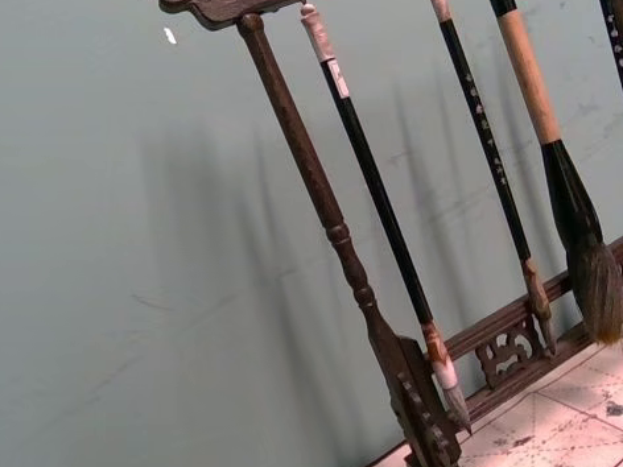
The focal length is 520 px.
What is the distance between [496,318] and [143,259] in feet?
0.770

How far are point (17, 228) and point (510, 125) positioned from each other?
1.215ft

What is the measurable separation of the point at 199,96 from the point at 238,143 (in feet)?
0.127

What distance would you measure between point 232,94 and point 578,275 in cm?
25.4

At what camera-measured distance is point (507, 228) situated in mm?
436

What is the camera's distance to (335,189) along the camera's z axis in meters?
0.389

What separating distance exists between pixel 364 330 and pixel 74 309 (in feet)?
0.680

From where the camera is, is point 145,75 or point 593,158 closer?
point 145,75

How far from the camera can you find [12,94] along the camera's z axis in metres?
0.321

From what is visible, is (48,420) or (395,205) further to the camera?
(395,205)

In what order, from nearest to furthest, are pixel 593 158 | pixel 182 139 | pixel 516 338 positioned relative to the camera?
pixel 516 338
pixel 182 139
pixel 593 158

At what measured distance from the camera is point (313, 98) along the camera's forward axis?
37.5 cm

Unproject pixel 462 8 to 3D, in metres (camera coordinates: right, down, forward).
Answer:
(0.117, -0.173, 0.401)

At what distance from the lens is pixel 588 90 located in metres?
0.446

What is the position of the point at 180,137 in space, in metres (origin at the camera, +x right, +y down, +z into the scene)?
(-0.087, -0.063, 0.354)

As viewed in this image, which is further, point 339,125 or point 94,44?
point 339,125

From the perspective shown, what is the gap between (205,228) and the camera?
36.5cm

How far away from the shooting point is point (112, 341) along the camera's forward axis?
1.163 ft

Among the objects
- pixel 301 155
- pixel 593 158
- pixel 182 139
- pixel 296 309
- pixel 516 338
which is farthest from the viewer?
pixel 593 158

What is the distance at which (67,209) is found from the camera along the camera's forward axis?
338 mm

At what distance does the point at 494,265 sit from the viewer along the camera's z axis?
43.6 cm

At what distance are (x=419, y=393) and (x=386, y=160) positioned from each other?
184mm

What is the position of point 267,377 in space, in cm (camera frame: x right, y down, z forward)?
(-3.3, 10.9, 38.9)
